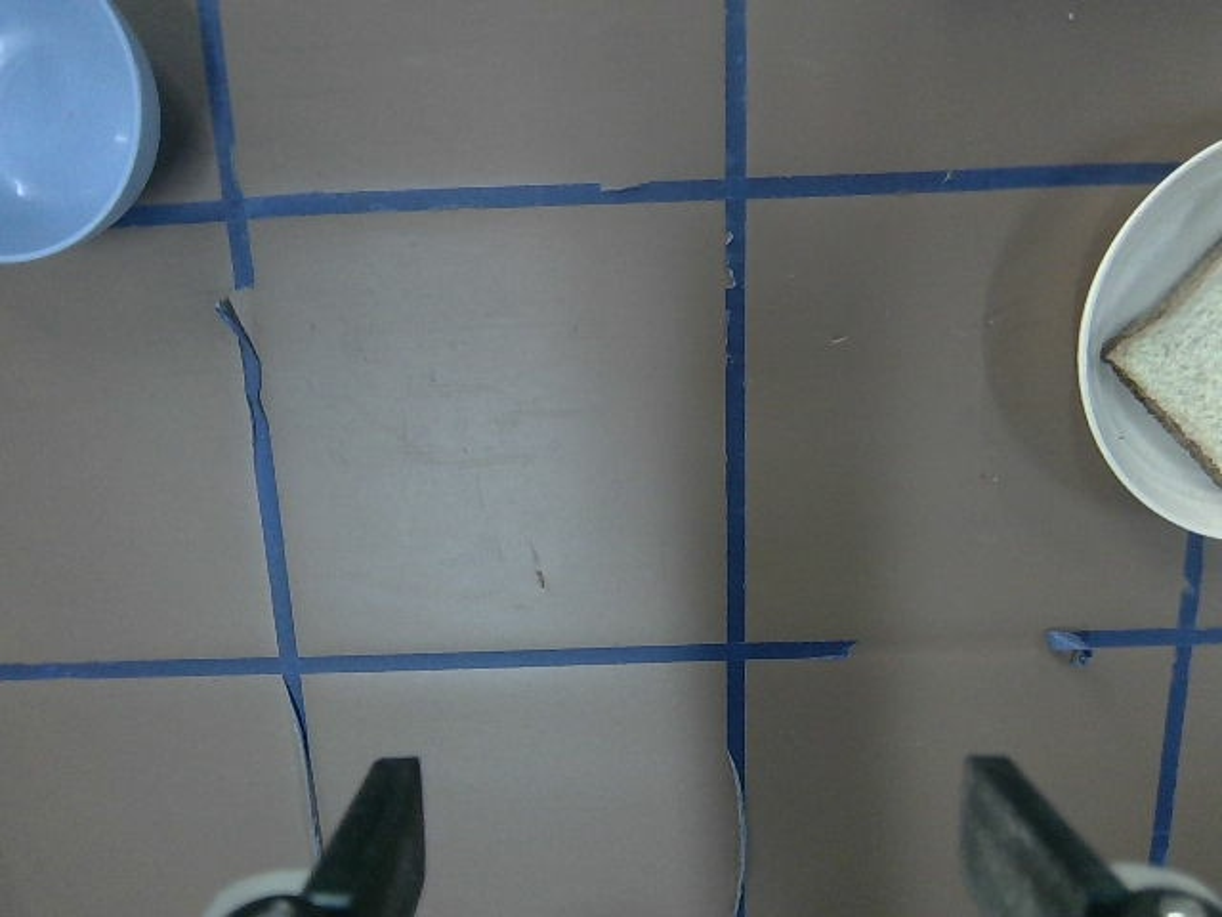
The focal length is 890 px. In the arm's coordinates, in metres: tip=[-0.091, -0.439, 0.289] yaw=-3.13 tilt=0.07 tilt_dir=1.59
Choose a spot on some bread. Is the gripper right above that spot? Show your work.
Bread: at (1169, 354)
Where the gripper would land: (643, 470)
Offset right in the image ≈ 0.251 m
Offset up in the image ≈ 0.054 m
Image right, in the arm's axes = (cos(yaw), sin(yaw)) = (cos(-3.13), sin(-3.13)) = (-1.000, -0.012)
Image up, in the arm's axes = (-sin(yaw), cos(yaw)) = (0.012, -1.000)
Move = offset right × image right + offset up × image up = 0.251 × (-1.000, -0.012) + 0.054 × (0.012, -1.000) = (-0.250, -0.057) m
Goal = tip + move = (-0.091, -0.439) + (-0.250, -0.057) = (-0.341, -0.496) m
Length of the move = √((-0.250)² + (-0.057)²) = 0.256 m
Lined up (within 0.02 m)? 0.256 ≥ 0.02, so no
